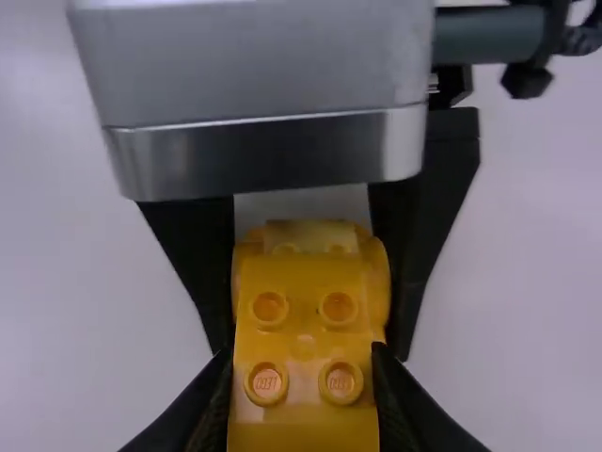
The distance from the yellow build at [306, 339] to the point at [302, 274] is 2 centimetres.
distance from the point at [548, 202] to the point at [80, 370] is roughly 23 centimetres
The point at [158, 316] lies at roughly 16 centimetres from the camera.
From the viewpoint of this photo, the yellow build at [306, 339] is 9 centimetres away.
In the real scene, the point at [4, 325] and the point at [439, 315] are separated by 18 centimetres, point to point.
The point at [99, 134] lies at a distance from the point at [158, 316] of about 12 centimetres.
